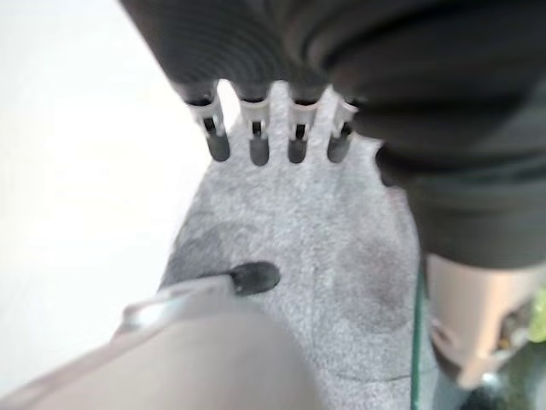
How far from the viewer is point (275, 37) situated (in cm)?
6.1

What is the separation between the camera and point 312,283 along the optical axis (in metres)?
0.645

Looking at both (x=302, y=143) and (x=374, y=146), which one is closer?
(x=302, y=143)

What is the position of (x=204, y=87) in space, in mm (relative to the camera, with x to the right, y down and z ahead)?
(-29, -51, 103)

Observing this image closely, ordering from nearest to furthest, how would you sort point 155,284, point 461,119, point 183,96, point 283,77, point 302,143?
point 461,119 → point 283,77 → point 183,96 → point 302,143 → point 155,284

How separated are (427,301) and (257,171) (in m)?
0.631

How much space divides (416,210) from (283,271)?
0.601 metres

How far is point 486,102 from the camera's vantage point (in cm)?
3.7

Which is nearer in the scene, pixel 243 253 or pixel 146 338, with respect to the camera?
pixel 146 338

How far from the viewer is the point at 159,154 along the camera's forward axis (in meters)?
0.672

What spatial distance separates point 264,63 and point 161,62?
3.0cm

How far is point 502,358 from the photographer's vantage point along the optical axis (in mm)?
90

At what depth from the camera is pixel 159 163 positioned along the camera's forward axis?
0.669 metres

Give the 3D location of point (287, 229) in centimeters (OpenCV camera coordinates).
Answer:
(1.9, 2.0, 66.1)

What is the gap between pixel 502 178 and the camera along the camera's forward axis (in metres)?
0.042

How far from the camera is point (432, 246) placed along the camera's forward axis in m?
0.061

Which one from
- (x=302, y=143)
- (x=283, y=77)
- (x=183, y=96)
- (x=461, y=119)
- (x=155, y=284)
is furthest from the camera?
(x=155, y=284)

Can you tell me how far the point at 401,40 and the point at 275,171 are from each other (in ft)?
2.137

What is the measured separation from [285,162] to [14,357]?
758 millimetres

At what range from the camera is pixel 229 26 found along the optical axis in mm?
60

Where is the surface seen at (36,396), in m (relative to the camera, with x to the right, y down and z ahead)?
(-0.141, 0.101, 0.153)

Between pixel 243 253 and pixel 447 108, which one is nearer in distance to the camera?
pixel 447 108

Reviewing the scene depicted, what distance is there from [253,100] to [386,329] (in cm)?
66.4
